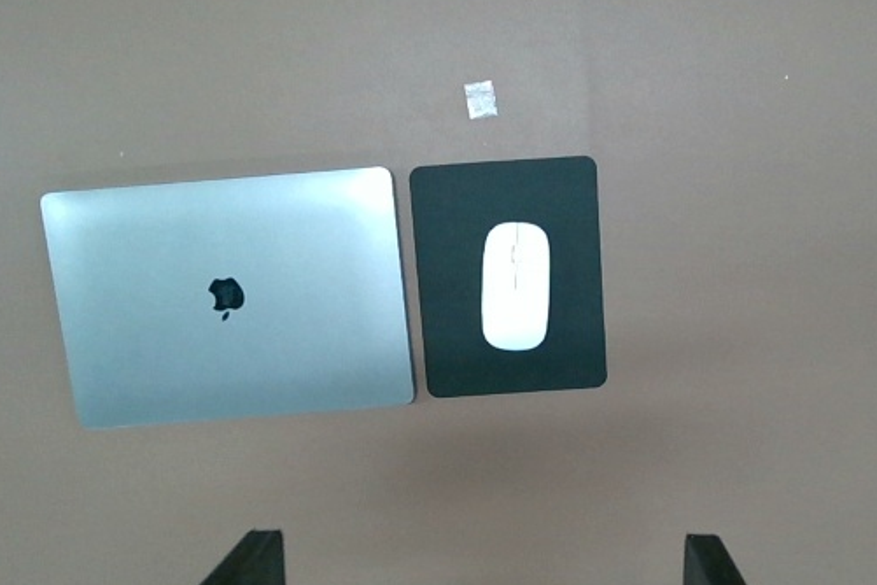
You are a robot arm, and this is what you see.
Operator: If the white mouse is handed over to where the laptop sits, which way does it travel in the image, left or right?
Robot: left
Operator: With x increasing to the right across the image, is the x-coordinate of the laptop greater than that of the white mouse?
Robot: no
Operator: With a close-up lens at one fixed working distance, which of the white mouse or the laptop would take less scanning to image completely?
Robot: the white mouse
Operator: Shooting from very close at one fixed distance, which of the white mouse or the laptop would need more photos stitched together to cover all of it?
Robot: the laptop
